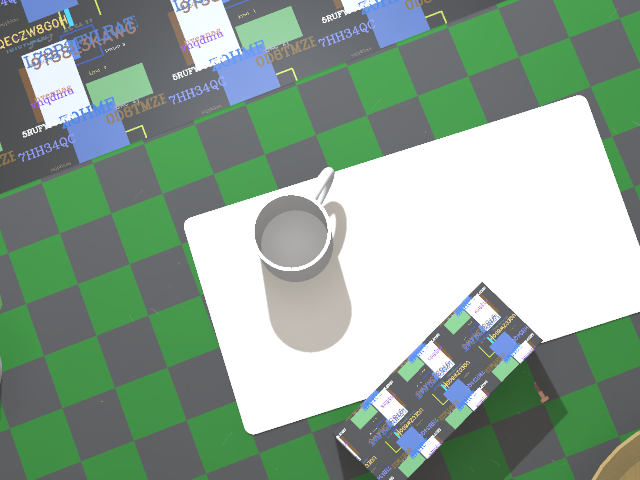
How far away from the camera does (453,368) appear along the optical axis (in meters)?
1.086

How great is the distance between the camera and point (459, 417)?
1.079 metres

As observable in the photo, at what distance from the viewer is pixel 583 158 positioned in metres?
1.179

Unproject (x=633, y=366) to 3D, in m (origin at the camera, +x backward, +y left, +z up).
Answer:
(-1.151, -0.285, -0.115)

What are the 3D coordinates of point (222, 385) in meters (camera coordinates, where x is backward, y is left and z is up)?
(-1.160, 0.089, -0.133)

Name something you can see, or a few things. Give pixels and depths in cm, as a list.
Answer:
- mug (295, 232): 117.3 cm

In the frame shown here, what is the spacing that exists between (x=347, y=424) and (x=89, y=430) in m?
0.247

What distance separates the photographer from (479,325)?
3.577ft

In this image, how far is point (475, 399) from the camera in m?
1.081

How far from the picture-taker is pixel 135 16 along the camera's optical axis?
1.897 m

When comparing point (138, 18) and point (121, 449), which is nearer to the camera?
point (121, 449)

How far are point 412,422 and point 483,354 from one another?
0.277 feet

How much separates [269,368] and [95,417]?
16.6 centimetres

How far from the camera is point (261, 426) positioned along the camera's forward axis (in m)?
1.152

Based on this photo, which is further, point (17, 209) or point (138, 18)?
point (138, 18)

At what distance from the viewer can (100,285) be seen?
1.177 metres

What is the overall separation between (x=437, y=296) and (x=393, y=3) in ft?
2.718

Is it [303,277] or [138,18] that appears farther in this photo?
[138,18]
